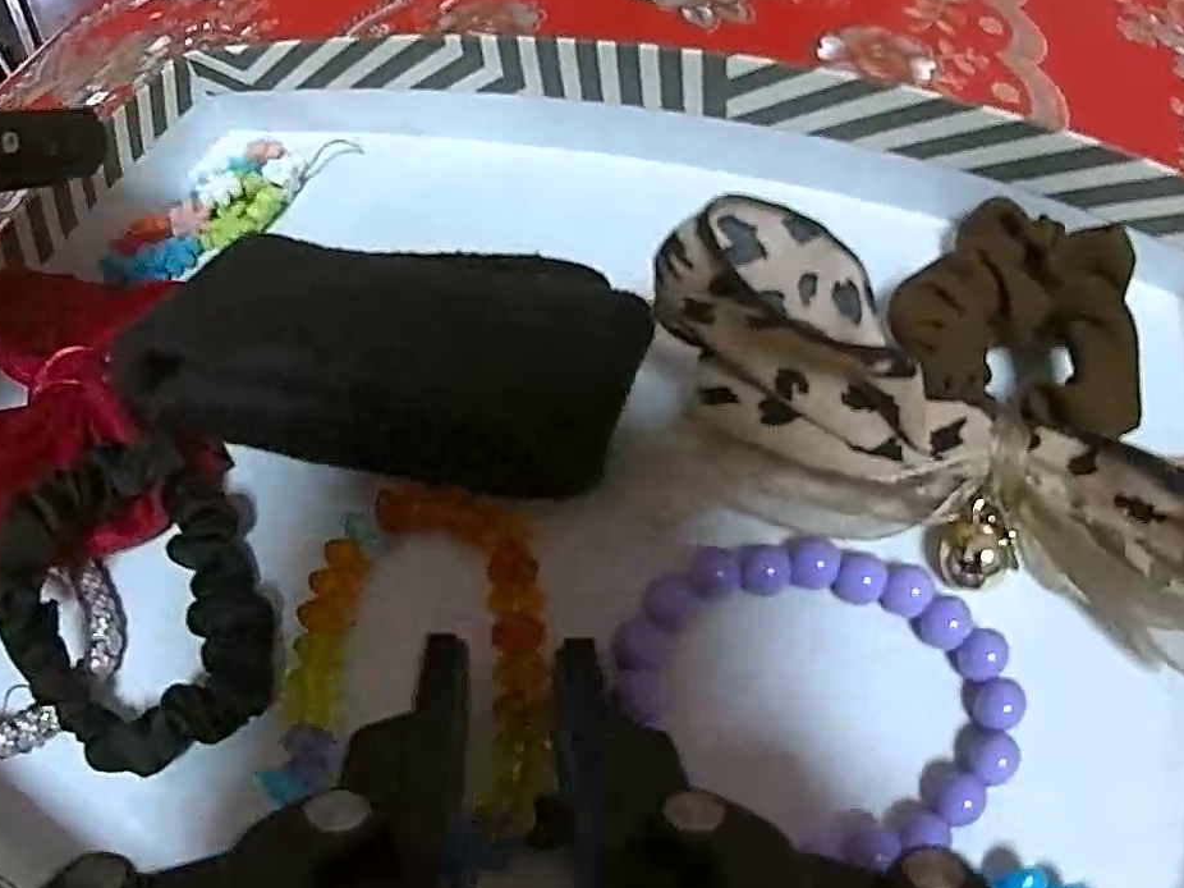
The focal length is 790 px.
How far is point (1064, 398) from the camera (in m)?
0.113
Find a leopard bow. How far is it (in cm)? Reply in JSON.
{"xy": [856, 379], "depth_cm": 12.0}
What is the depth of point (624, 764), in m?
0.090
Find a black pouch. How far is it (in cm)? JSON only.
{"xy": [408, 364], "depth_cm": 14.5}
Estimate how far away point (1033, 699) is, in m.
0.110
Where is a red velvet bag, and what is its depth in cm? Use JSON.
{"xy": [22, 417], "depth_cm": 16.0}
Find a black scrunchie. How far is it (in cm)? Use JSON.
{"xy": [147, 609], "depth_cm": 15.7}
